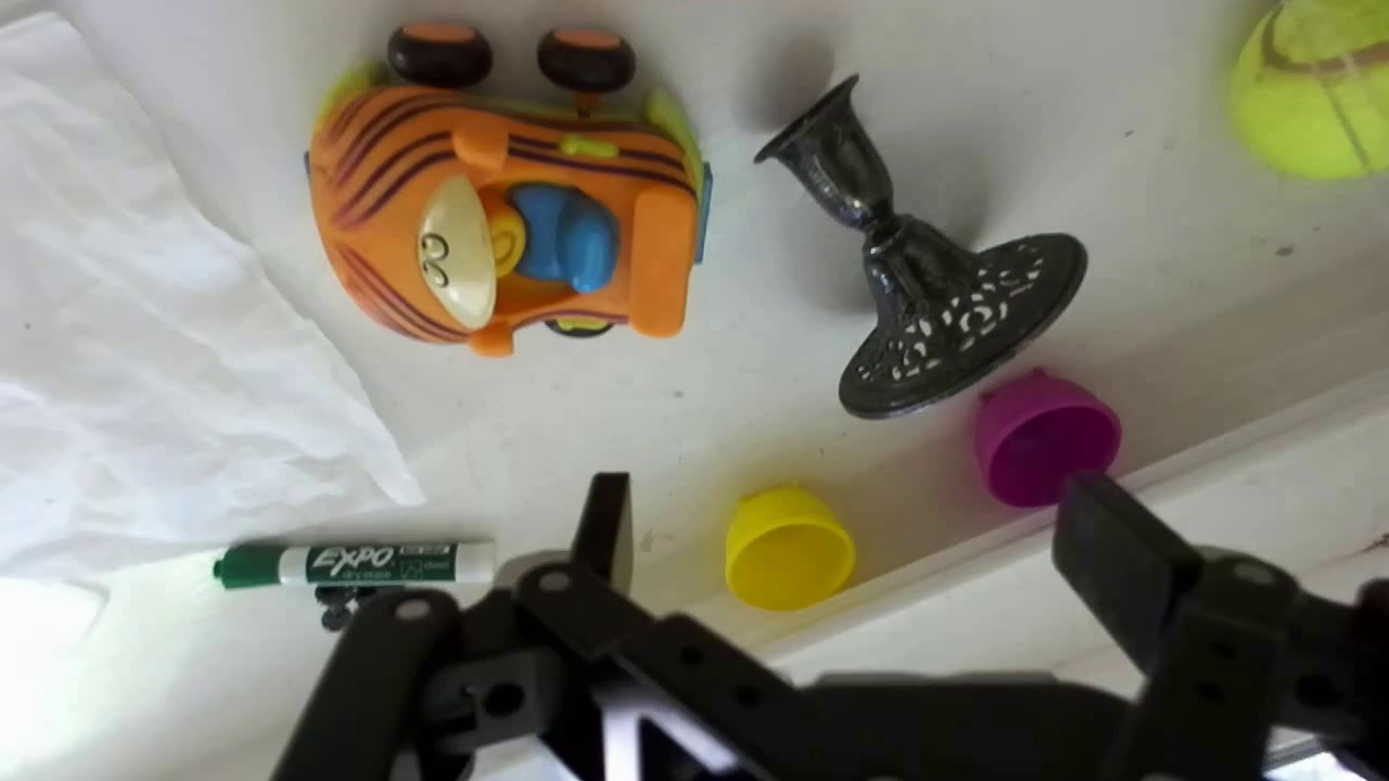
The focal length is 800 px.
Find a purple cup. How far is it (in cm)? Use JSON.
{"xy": [1046, 438], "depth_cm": 35.9}
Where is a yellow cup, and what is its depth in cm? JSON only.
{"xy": [791, 548], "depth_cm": 36.2}
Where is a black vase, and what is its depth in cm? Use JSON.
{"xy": [922, 278], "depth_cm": 25.7}
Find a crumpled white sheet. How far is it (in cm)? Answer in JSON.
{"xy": [162, 325], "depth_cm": 29.1}
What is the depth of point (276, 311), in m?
0.295
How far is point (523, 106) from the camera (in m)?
0.245
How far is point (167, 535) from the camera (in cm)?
35.2
